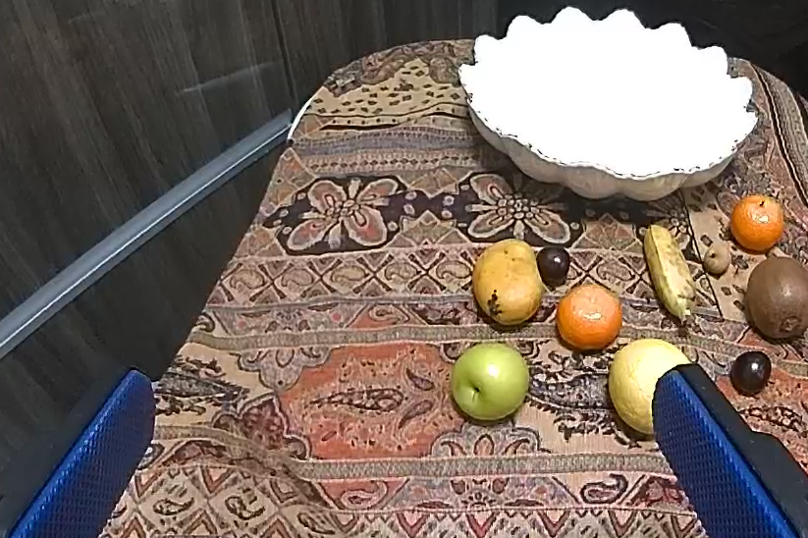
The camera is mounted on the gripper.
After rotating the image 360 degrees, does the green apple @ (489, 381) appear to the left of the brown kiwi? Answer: Yes.
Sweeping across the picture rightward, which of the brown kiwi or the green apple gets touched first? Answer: The green apple.
